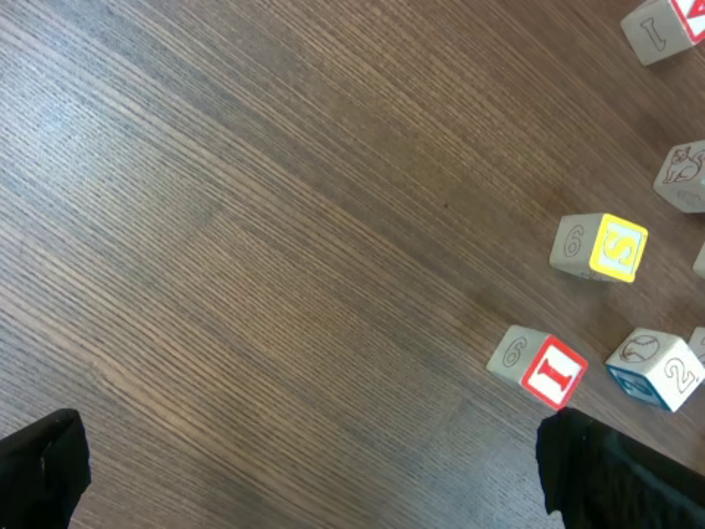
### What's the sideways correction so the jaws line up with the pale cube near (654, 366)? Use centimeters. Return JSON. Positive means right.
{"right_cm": 17.8}

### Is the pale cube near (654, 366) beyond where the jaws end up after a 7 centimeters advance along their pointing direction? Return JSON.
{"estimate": true}

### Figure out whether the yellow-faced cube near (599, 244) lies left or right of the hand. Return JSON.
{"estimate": "right"}

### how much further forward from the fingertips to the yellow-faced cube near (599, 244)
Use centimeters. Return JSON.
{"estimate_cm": 15.0}

